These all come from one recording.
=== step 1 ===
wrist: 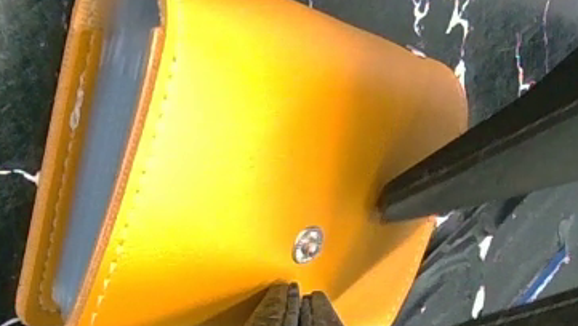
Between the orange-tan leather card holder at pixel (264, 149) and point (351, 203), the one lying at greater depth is point (351, 203).
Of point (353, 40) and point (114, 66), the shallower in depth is point (114, 66).
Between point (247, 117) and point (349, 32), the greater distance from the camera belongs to point (349, 32).
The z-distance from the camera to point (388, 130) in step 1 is 0.155 metres.
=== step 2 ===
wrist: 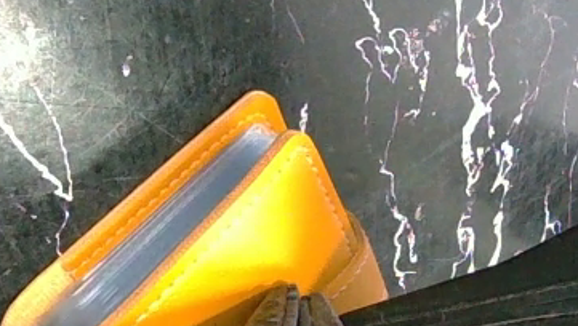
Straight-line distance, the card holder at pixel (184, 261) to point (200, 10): 0.052 metres.
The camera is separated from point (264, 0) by 0.153 metres.
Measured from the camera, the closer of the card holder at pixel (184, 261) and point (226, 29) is the card holder at pixel (184, 261).
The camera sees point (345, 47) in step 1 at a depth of 0.142 metres.
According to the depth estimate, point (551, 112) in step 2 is 0.272 metres from the camera.
